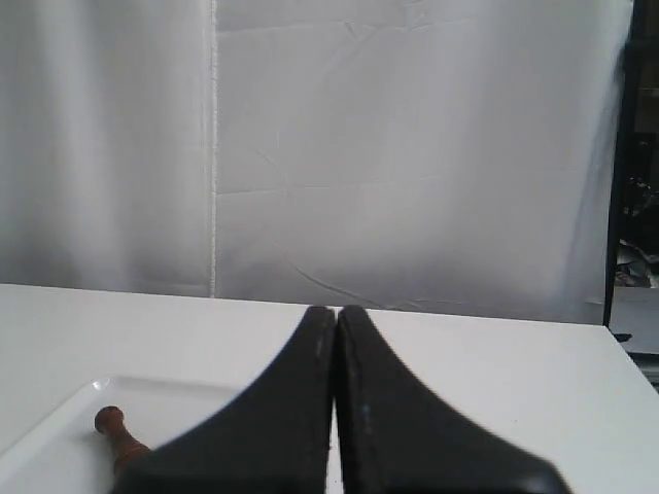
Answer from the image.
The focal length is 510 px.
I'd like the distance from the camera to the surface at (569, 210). ~74.4 cm
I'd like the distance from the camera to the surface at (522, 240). ~76.7 cm
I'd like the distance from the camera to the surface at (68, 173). ~85.1 cm
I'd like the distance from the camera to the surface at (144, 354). ~60.8 cm
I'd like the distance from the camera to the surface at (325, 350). ~9.4 cm
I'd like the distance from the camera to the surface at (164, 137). ~81.8 cm
